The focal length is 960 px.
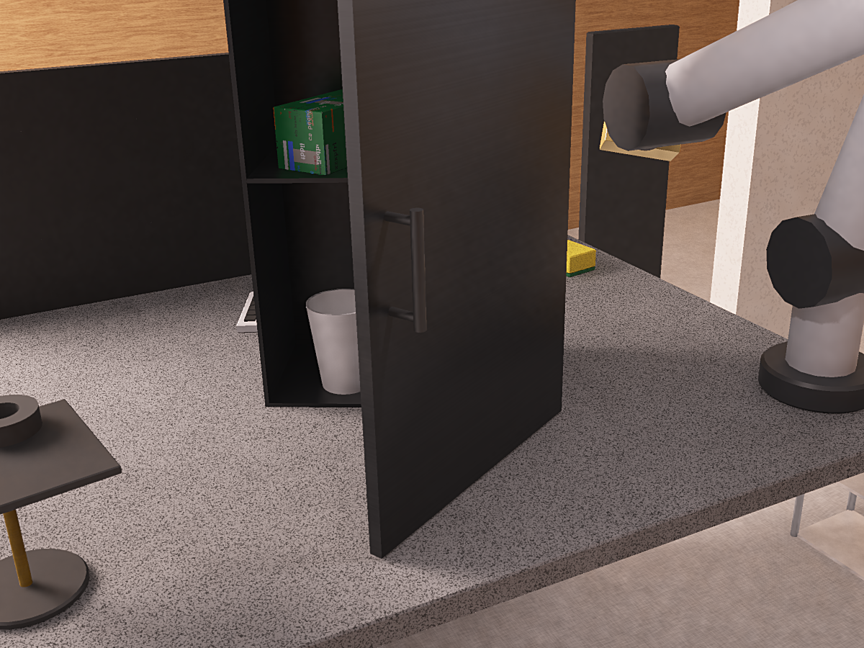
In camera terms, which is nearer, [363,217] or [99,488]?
[363,217]

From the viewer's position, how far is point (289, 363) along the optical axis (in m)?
1.261

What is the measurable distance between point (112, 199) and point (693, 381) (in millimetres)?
887

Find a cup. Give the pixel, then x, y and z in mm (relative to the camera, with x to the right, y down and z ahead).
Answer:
[335,339], at (-114, 18, 1137)

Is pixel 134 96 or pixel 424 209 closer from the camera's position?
pixel 424 209

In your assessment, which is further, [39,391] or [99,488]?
[39,391]

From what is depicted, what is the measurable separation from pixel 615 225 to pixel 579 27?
160.6 centimetres

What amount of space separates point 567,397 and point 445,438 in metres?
0.287

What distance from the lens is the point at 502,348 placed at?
0.979 meters

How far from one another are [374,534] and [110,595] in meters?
0.238

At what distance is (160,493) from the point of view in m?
0.992

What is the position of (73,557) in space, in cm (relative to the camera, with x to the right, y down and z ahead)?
(-33.0, 21.5, 88.3)

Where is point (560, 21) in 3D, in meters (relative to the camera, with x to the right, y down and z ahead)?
(0.125, -0.294, 0.933)

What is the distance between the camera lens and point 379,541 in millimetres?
872

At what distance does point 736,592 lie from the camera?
2035 mm

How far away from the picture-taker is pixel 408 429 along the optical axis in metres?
0.868

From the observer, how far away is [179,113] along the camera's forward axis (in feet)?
4.755

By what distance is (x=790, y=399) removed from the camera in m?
1.127
